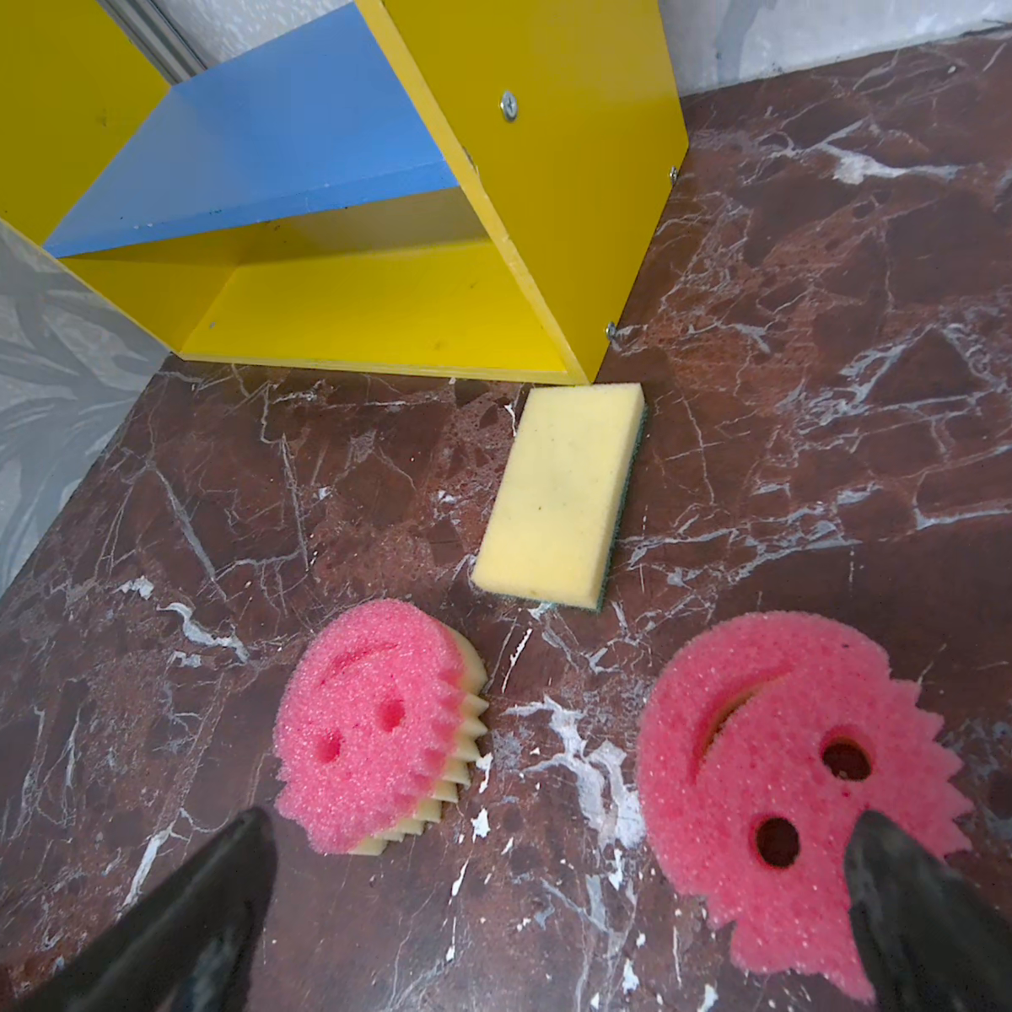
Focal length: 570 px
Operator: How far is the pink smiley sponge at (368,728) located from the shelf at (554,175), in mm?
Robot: The distance is about 264 millimetres.
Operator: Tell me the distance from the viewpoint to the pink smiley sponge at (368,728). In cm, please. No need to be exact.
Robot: 26 centimetres from the camera.
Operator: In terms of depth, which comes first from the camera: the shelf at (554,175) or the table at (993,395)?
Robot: The nearer one is the table.
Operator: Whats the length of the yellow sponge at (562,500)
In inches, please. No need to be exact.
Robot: It comes to about 5 inches.
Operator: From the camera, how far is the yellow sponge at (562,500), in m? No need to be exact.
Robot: Its depth is about 0.29 metres.
